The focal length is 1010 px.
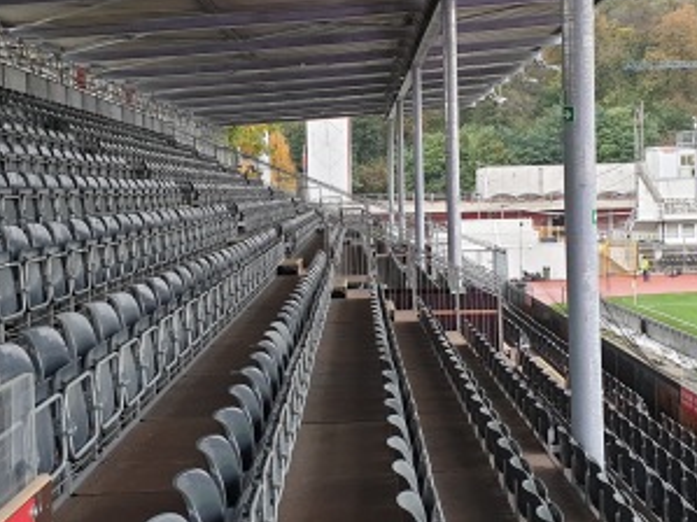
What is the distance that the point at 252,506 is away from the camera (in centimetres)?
373

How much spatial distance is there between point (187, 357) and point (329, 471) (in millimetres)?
2339

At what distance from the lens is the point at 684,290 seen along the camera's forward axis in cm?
4101

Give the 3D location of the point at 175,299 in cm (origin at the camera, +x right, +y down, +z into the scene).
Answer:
(-138, 31, 809)

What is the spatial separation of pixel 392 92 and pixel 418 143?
9.41m

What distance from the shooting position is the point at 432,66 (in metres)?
27.8

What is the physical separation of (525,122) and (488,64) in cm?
5097

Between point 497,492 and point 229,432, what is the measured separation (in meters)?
4.31

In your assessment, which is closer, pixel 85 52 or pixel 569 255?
pixel 569 255

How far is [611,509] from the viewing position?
7.83 metres

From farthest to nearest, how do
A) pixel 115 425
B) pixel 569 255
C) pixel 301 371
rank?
pixel 569 255, pixel 301 371, pixel 115 425

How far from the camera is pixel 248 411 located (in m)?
4.91

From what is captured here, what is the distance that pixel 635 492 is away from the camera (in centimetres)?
962

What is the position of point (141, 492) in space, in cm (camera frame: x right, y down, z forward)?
(-101, 113, 492)

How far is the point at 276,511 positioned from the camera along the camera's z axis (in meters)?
4.91

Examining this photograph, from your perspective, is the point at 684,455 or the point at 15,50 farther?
the point at 15,50

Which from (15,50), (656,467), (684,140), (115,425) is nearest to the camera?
(115,425)

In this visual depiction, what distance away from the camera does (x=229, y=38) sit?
2282cm

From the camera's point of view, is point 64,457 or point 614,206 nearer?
point 64,457

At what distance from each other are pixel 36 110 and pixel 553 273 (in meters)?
27.0

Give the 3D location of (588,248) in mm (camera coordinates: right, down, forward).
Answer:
(2084, -111, 8670)

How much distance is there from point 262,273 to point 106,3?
21.8 ft

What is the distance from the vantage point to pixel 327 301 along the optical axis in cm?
1271
